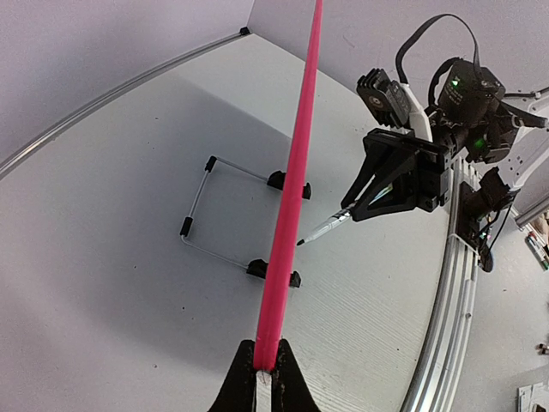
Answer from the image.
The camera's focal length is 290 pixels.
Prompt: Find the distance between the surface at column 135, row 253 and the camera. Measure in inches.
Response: ~14.0 inches

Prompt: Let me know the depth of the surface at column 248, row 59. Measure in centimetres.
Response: ~68.5 centimetres

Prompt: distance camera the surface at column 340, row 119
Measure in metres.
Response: ~0.648 metres

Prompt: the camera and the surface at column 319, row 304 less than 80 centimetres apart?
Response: yes

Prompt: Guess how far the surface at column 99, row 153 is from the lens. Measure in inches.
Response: ~16.5 inches

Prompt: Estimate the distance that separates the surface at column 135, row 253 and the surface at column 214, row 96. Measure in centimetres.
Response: ~35.9 centimetres

